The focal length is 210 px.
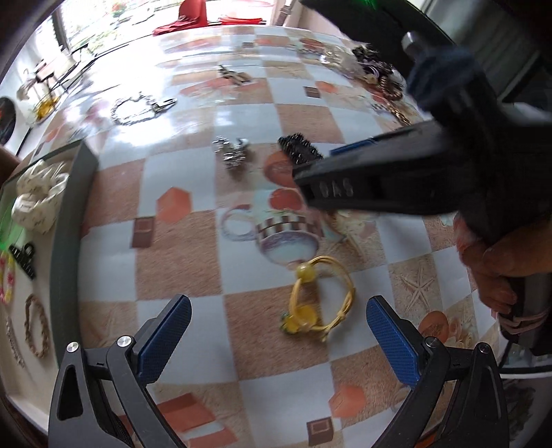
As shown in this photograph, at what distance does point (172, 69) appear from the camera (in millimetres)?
214

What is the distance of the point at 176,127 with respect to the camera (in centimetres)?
17.7

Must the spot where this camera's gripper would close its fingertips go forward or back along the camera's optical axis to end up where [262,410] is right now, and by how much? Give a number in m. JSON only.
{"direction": "back", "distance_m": 0.019}

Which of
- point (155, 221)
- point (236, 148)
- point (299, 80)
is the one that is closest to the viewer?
point (155, 221)

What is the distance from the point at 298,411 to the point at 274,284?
0.325 ft

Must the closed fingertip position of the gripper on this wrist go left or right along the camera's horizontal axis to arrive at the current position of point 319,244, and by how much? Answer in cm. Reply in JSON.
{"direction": "right", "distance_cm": 3.1}

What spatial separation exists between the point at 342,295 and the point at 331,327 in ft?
0.092

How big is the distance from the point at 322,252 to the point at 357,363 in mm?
91

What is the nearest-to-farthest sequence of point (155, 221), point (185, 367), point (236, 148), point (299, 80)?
1. point (185, 367)
2. point (155, 221)
3. point (236, 148)
4. point (299, 80)

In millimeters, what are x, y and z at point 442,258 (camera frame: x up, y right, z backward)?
(-24, 173, -176)

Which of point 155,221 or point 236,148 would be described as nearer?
point 155,221

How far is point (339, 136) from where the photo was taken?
7.98 inches

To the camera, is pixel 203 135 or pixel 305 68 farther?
pixel 305 68

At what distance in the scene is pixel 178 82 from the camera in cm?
20.3

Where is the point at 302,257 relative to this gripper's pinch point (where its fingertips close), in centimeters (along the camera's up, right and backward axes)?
(1.9, 1.7, -2.3)

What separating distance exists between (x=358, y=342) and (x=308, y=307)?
0.167 feet

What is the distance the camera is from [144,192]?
0.150m

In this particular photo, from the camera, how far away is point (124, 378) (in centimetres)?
4.3

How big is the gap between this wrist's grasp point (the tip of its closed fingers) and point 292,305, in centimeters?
1.4

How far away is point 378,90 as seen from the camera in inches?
10.36

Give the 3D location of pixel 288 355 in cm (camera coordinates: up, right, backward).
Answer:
(-8.1, 0.7, -12.9)

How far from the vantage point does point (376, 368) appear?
5.19 inches

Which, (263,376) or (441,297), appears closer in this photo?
(263,376)

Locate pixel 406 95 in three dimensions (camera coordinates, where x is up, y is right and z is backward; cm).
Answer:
(26.5, 24.2, -28.4)

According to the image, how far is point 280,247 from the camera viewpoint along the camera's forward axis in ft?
0.503

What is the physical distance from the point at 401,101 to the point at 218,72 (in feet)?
0.971

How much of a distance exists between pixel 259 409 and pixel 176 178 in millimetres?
190
